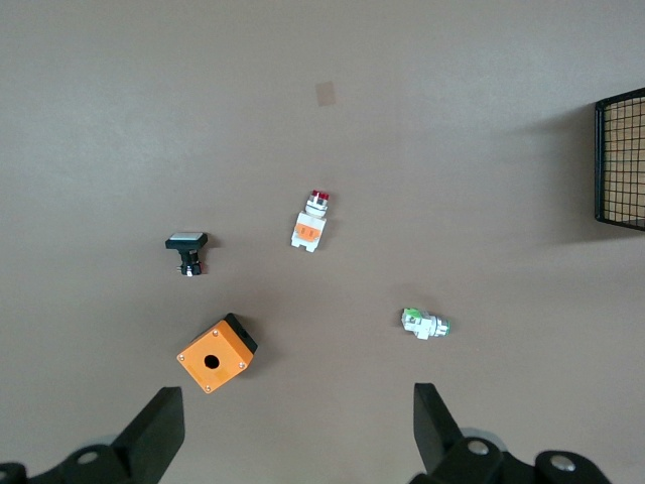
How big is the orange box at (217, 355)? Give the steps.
True span ≈ 9.7 cm
Opposite edges: (192, 376), (247, 332)
Apparent span = √((247 − 192)² + (376 − 332)²) = 70 px
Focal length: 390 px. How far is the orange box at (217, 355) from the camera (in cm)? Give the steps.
Distance from the camera = focal length × true span / apparent span = 390 × 9.7 / 70 = 54.0 cm
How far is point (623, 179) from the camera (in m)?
0.494
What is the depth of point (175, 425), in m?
0.144
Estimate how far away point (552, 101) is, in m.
0.500
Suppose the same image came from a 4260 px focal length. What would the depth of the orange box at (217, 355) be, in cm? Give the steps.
Distance from the camera = focal length × true span / apparent span = 4260 × 9.7 / 70 = 590.3 cm
